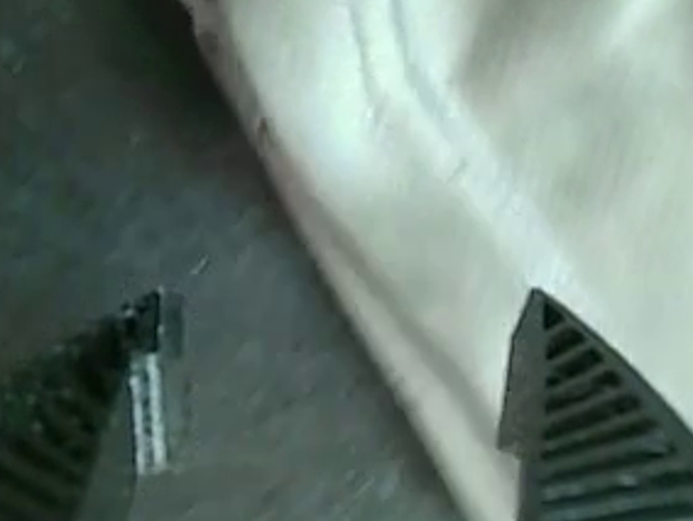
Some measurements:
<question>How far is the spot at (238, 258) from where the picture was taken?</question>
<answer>16 centimetres</answer>
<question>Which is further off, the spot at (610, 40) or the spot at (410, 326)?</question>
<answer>the spot at (410, 326)</answer>
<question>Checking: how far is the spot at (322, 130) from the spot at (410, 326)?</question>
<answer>3 centimetres</answer>
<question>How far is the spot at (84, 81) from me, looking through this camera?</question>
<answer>14 centimetres</answer>
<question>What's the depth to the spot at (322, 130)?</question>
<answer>14 centimetres</answer>
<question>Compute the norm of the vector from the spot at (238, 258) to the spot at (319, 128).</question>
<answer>3 centimetres</answer>
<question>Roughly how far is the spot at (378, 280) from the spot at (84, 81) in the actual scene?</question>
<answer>5 centimetres</answer>
